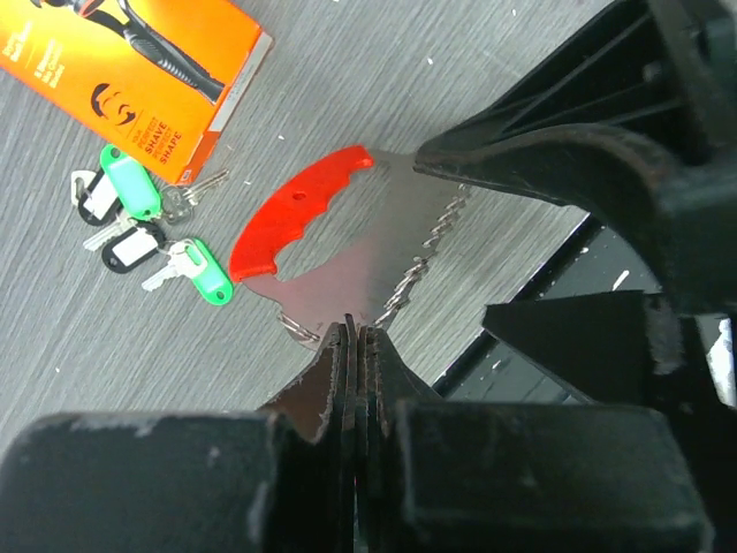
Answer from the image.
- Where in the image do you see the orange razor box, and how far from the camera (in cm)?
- x=136, y=67, 23.8 cm
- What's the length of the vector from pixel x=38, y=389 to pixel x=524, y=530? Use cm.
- 39.9 cm
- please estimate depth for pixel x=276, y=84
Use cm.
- 25.6 cm
